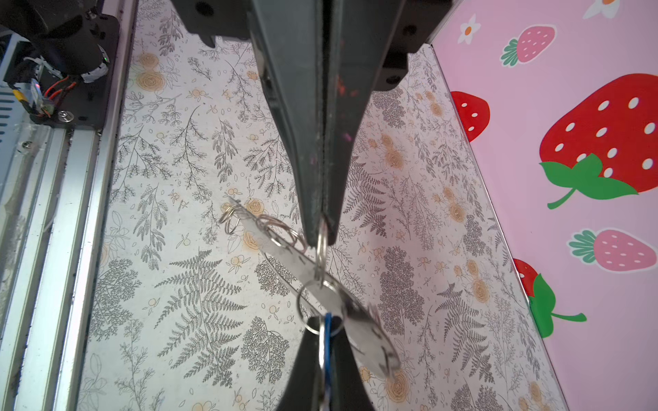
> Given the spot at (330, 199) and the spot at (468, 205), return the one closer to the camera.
the spot at (330, 199)
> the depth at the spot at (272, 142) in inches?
15.9 inches
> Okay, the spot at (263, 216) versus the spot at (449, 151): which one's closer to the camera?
the spot at (263, 216)
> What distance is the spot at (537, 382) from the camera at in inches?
16.5 inches
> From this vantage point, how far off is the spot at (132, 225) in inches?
11.7 inches
